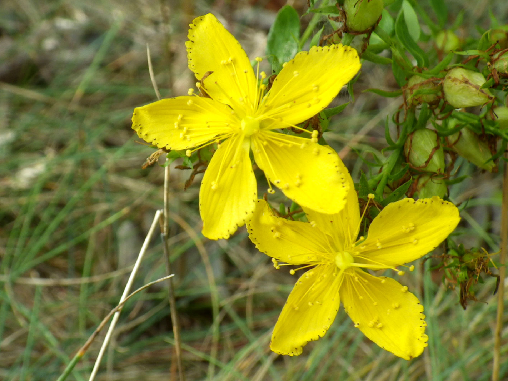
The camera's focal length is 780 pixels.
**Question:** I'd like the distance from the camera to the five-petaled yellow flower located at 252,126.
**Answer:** 8.5 centimeters from the camera.

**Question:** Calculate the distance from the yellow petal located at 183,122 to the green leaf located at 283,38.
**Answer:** Straight line: 1.8 centimeters.

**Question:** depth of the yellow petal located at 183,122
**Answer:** About 8.5 centimeters.

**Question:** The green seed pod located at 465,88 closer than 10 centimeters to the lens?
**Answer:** Yes

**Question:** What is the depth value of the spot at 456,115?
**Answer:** Its depth is about 8.3 centimeters.

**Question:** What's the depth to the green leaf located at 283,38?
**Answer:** Somewhere near 9.4 centimeters.

